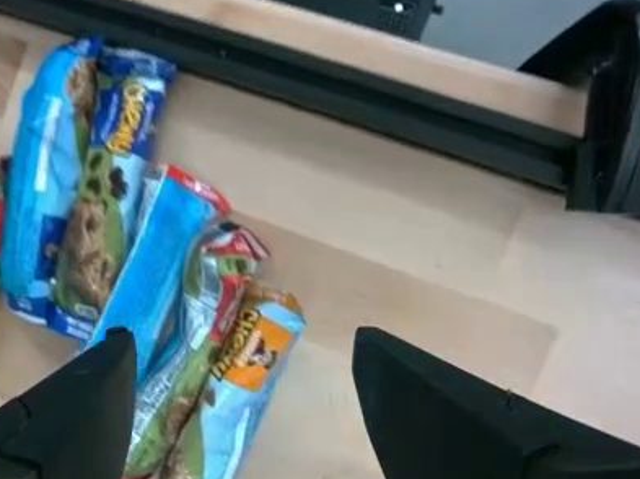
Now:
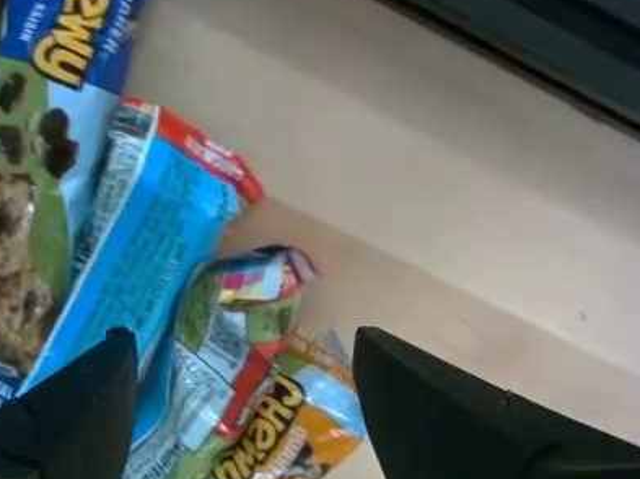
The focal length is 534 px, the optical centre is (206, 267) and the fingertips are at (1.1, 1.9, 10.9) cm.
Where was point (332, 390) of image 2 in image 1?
[276, 310]
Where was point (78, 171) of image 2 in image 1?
[128, 198]
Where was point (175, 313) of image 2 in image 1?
[182, 274]
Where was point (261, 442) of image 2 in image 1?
[236, 345]
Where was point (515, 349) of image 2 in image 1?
[399, 292]
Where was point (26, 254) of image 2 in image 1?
[102, 241]
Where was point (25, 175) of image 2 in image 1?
[102, 200]
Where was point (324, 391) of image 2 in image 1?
[271, 311]
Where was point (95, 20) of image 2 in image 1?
[134, 125]
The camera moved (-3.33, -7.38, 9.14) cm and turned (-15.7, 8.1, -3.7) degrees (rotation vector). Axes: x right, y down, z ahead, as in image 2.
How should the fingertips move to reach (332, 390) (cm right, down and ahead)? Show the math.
In image 1: (276, 310)
Lens distortion: small
Without the rotation = (276, 310) rotated by (15.7, -8.1, 3.7) degrees = (202, 164)
Disparity in y = 164 − 390 = -226 px
Pixels from centre = 164 − 267 = -103 px
Depth = (focal length × move down − pixels from centre × move ahead) / disparity = (534 × (-7.38) − (-103) × 9.14) / (-226) = (-3940.92 − (-941.42)) / (-226) = -2999.5 / (-226) = 13.3 cm
Right of the camera = (x − centre x) × depth / focal length = (332 − 206) × 13.3 / 534 = 3.1 cm
Down from the camera = (y − centre y) × depth / focal length = (390 − 267) × 13.3 / 534 = 3.1 cm
Offset = (right, down, depth) − fingertips = (3.1, 3.1, 13.3) − (1.1, 1.9, 10.9) = (2.0, 1.2, 2.4) cm
Between the fingers? no
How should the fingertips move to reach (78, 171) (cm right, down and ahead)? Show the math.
In image 1: (128, 198)
Lens distortion: small
Without the rotation = (128, 198) rotated by (15.7, -8.1, 3.7) degrees = (49, 26)
Disparity in y = 26 − 171 = -145 px
Pixels from centre = 26 − 267 = -241 px
Depth = (focal length × move down − pixels from centre × move ahead) / disparity = (534 × (-7.38) − (-241) × 9.14) / (-145) = (-3940.92 − (-2202.74)) / (-145) = -1738.18 / (-145) = 12.0 cm
Right of the camera = (x − centre x) × depth / focal length = (78 − 206) × 12.0 / 534 = -2.9 cm
Down from the camera = (y − centre y) × depth / focal length = (171 − 267) × 12.0 / 534 = -2.2 cm
Offset = (right, down, depth) − fingertips = (-2.9, -2.2, 12.0) − (1.1, 1.9, 10.9) = (-4.0, -4.1, 1.1) cm
Between the fingers? no
